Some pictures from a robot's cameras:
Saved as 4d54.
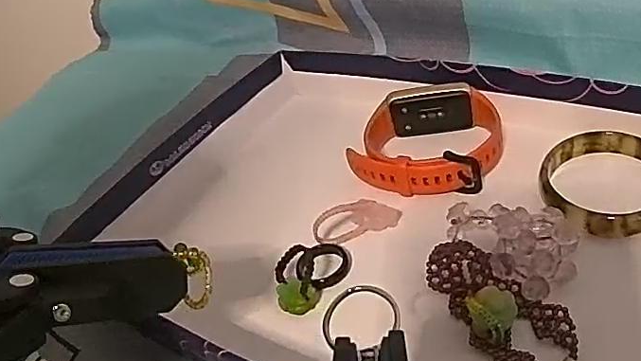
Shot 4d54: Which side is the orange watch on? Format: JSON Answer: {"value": "right"}
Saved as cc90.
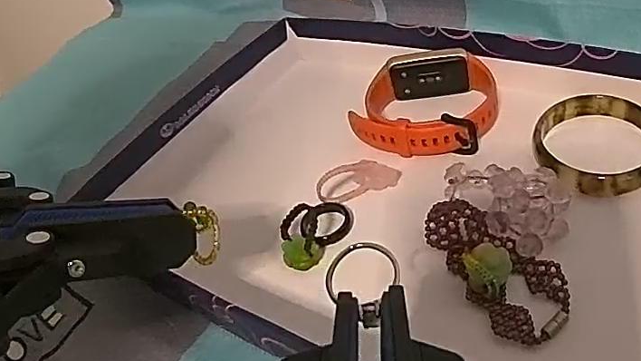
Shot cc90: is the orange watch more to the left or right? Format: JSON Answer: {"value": "right"}
